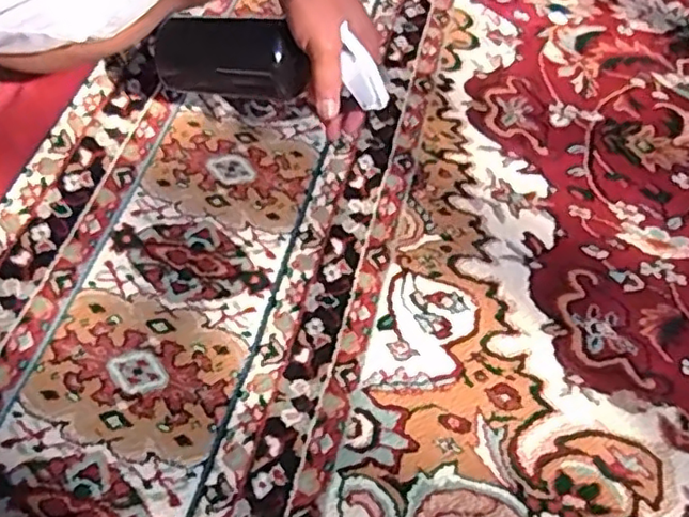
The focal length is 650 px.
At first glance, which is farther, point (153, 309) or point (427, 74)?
point (427, 74)

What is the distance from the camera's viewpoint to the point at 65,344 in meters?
0.57

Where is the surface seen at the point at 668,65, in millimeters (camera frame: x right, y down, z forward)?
(434, -261, 929)

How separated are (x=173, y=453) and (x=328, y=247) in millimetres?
260

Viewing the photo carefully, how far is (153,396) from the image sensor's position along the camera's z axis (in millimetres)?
562

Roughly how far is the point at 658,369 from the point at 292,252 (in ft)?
1.24

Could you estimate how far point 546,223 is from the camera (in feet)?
2.44

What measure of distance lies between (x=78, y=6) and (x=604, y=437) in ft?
1.84

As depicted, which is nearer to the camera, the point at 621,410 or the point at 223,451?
the point at 223,451

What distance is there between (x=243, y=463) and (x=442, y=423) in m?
0.18

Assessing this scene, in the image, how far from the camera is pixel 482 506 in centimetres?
56.3

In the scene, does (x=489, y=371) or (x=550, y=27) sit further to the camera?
(x=550, y=27)

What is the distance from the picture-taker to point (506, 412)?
611 mm

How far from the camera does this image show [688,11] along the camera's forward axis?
3.315 feet

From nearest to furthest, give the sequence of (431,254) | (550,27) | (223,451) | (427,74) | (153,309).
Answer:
(223,451)
(153,309)
(431,254)
(427,74)
(550,27)

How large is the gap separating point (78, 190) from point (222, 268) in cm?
17.0

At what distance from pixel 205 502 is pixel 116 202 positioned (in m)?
0.32

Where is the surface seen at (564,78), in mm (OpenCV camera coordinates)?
(286, -237, 890)

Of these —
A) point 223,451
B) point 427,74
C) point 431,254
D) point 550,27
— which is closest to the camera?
point 223,451

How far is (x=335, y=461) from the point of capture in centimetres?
56.0

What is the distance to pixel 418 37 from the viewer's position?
34.79 inches

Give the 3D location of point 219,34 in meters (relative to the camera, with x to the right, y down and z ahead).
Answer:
(-0.117, -0.206, 0.593)

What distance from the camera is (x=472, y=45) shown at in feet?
2.95
